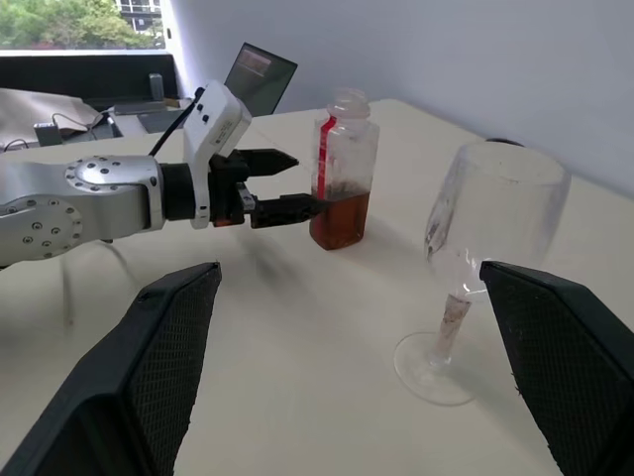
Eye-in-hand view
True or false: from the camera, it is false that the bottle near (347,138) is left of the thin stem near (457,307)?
False.

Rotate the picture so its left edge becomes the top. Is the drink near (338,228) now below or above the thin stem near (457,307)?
Above.

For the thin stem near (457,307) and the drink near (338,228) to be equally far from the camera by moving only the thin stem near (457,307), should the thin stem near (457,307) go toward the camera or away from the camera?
Away from the camera.

